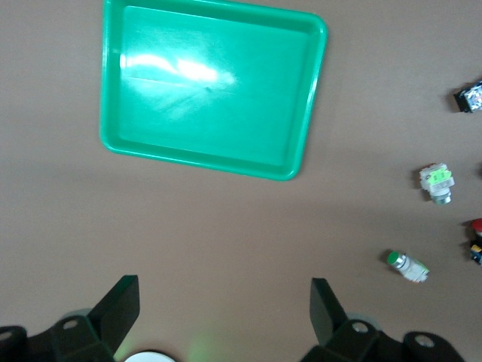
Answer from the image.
Am I to the right of the green tray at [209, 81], meaning I should slide left?
Answer: Yep
My hand camera: how far up or down to the green tray from my aim, in mm? Leave out the unit. Use signs: + is up.
Answer: 202
